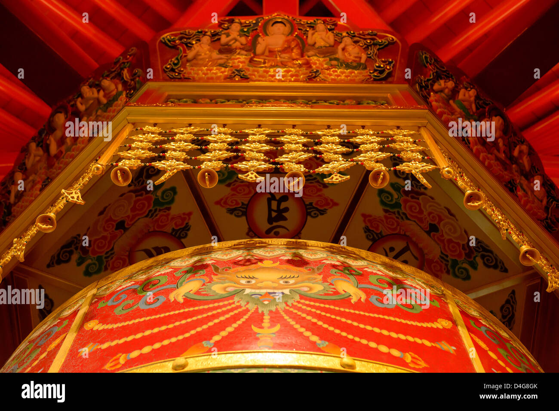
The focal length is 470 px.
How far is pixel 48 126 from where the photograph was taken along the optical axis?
2467mm

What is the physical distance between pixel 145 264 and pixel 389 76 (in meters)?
1.89

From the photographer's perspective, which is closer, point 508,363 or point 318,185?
point 508,363

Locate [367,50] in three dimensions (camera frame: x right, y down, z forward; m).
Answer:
(0.54, -0.96, 2.90)

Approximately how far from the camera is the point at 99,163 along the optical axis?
194cm

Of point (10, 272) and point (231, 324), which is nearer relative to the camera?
point (231, 324)

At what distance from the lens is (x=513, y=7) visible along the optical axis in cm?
348

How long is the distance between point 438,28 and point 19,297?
382cm

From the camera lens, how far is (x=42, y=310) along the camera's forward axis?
9.05ft

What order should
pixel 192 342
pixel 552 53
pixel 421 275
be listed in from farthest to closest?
1. pixel 552 53
2. pixel 421 275
3. pixel 192 342

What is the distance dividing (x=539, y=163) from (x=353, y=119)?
3.31ft

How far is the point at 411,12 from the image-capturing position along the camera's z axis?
13.5 feet

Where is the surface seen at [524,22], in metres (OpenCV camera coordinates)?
(1.53, -1.15, 2.92)

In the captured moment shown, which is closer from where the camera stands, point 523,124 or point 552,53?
point 552,53

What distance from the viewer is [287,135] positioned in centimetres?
235

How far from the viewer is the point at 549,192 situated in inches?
91.9

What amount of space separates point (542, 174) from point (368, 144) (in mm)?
968

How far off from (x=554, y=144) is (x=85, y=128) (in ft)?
11.5

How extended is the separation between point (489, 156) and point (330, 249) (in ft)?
3.35

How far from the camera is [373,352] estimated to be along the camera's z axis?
127 centimetres

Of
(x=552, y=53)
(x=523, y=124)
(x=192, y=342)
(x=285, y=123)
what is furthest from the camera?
(x=523, y=124)

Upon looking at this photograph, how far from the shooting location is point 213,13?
3.78 m
